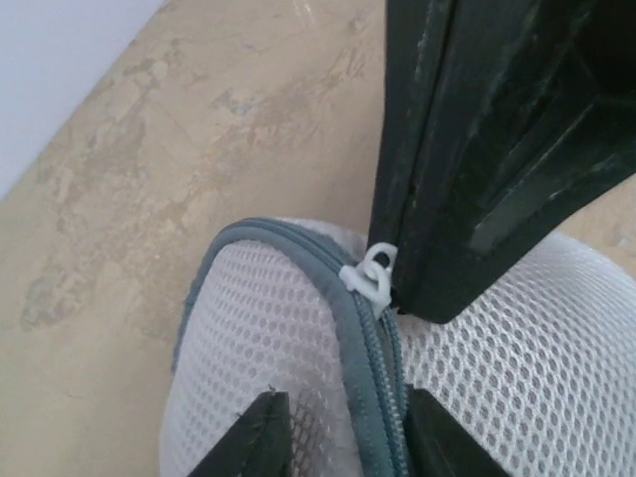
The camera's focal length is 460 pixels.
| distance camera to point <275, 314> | 0.108 m. |
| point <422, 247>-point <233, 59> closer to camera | Point <422, 247>. |
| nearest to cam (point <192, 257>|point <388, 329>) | Point <388, 329>. |
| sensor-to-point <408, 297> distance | 0.083 m. |
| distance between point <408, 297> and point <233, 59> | 0.503 m. |
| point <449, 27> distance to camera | 0.074 m. |
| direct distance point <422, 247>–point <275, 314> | 0.043 m. |
